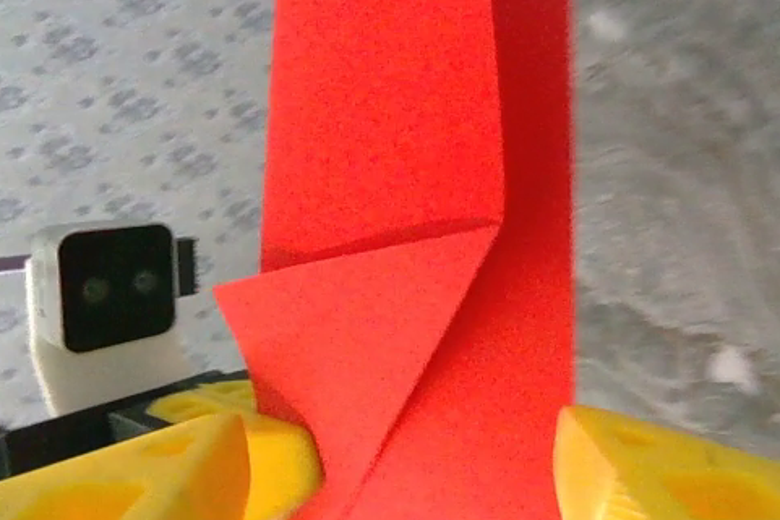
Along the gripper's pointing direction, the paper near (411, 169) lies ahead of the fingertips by 0.066 metres.
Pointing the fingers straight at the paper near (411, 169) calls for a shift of 0.003 metres to the right and 0.016 metres up.
